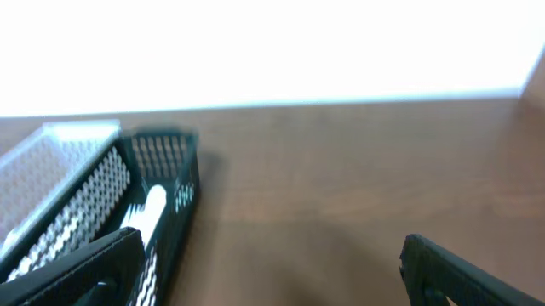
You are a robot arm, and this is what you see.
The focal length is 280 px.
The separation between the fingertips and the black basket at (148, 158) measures 366 millimeters.
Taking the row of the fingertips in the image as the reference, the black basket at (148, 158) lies above it.
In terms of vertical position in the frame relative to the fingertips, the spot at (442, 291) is further down.
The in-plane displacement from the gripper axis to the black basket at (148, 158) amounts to 183 millimeters left and 109 millimeters down.
